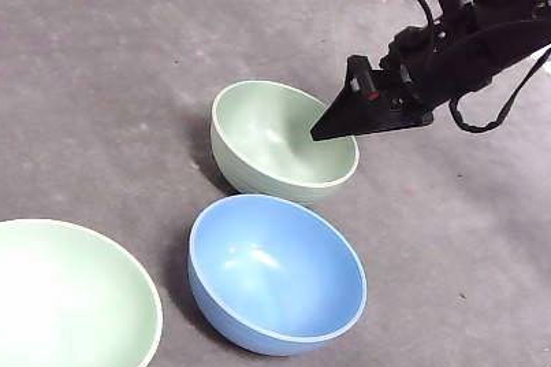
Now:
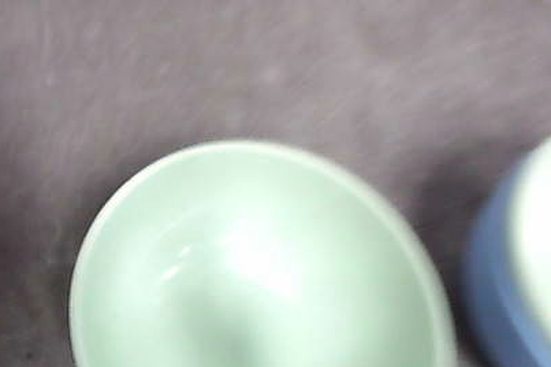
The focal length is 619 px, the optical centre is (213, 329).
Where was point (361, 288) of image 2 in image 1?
[120, 296]
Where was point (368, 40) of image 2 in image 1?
[122, 172]
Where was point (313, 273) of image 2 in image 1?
[92, 295]
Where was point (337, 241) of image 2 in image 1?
[100, 272]
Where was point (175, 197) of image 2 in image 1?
out of view
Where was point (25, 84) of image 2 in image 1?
out of view
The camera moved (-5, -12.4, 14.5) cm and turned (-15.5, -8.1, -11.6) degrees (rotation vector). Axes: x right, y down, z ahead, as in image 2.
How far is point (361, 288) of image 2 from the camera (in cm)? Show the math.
In image 1: (120, 296)
Lens distortion: small
With the camera's turn undone = (120, 296) rotated by (15.5, 8.1, 11.6) degrees = (232, 113)
Parallax in y = 113 - 288 = -175 px
Pixels from centre = 113 - 329 = -216 px
Depth = (focal length · move down - pixels from centre · move ahead) / parallax = (619 · (-12.4) - (-216) · 14.5) / (-175) = (-7675.6 - (-3132)) / (-175) = -4543.6 / (-175) = 26.0 cm
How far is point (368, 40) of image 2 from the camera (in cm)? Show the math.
In image 1: (122, 172)
Lens distortion: small
With the camera's turn undone = (122, 172) rotated by (15.5, 8.1, 11.6) degrees = (260, -30)
Parallax in x = 260 - 368 = -108 px
Pixels from centre = 260 - 213 = 47 px
Depth = (focal length · move right - pixels from centre · move ahead) / parallax = (619 · (-5) - 47 · 14.5) / (-108) = (-3095 - 681.5) / (-108) = -3776.5 / (-108) = 35.0 cm
